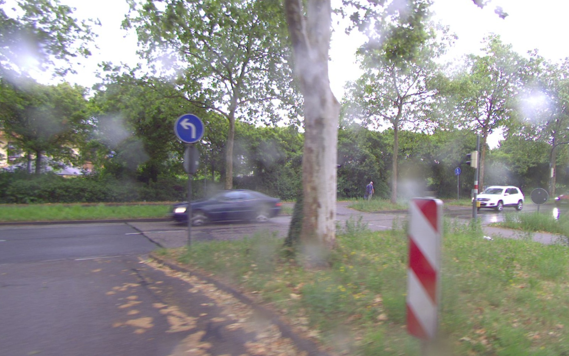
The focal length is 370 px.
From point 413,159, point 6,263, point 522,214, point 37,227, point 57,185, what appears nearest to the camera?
point 6,263

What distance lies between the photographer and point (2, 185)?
1957cm

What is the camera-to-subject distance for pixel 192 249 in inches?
269

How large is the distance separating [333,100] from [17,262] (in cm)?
682

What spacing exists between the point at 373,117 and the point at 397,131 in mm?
4085

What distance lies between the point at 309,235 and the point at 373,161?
25.6 m

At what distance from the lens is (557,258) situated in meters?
6.90

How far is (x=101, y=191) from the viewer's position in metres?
21.3

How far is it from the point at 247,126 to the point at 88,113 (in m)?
10.1

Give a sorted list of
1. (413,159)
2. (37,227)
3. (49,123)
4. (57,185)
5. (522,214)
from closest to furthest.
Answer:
(37,227) → (522,214) → (57,185) → (49,123) → (413,159)

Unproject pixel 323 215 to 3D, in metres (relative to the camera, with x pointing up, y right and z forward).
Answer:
(-0.60, 0.66, 6.27)

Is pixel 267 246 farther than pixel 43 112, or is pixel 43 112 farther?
pixel 43 112

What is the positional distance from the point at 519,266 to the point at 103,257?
822 centimetres

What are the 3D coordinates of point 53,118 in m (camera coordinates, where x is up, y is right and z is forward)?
(3.05, -12.28, 20.47)

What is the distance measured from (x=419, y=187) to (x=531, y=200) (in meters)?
22.4

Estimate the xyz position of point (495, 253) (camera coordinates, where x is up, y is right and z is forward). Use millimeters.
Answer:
(-1341, 3910, 6730)

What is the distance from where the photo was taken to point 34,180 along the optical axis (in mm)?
19928

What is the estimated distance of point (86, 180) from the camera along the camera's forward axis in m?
21.0

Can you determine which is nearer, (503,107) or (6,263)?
(6,263)

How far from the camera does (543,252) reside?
709 cm

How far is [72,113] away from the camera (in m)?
21.2

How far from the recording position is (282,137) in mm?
30325

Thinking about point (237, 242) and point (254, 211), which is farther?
point (254, 211)
